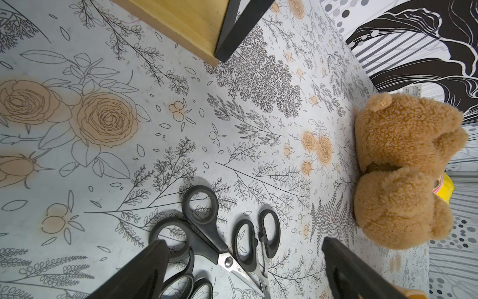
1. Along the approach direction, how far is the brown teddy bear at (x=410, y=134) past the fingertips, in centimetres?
17.5 centimetres
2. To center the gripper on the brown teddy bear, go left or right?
right
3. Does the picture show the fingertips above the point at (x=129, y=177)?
no
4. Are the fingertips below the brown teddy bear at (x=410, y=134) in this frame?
yes
